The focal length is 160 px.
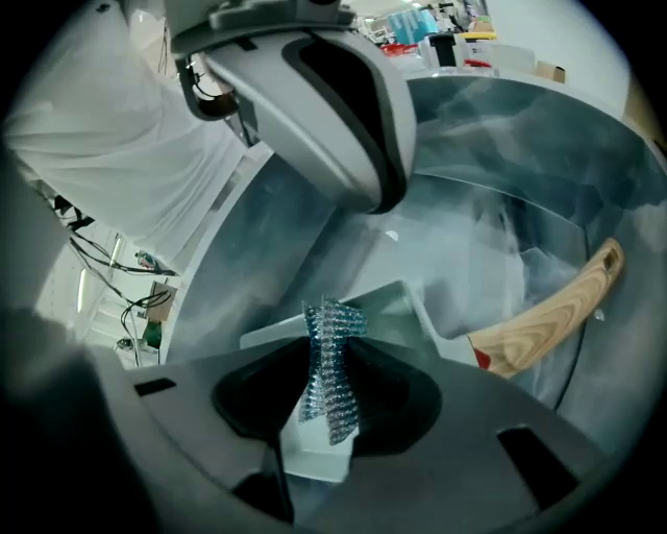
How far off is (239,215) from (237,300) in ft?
0.315

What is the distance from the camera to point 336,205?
22.7 cm

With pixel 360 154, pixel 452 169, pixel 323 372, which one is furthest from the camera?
pixel 452 169

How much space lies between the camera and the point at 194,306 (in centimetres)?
12.9

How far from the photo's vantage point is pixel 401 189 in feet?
0.185

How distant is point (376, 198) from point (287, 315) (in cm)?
18.6

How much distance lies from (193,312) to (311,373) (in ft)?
0.449

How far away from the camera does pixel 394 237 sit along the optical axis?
0.562 feet

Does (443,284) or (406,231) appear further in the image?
(406,231)

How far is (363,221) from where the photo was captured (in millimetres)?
198

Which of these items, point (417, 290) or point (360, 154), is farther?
point (417, 290)

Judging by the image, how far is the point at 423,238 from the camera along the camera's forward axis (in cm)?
15.5

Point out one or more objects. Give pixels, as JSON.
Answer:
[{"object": "bluish mesh scrubber", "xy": [330, 360]}, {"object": "handle", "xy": [546, 312]}, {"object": "pan", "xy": [421, 323]}]

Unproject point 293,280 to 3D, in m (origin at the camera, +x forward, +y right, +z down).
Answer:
(0.213, -0.052, 0.024)

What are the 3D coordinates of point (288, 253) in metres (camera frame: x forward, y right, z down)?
(0.195, -0.054, -0.011)

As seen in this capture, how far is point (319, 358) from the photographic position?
0.096 m

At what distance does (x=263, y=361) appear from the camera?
6.1cm

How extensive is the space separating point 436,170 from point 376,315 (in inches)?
7.61
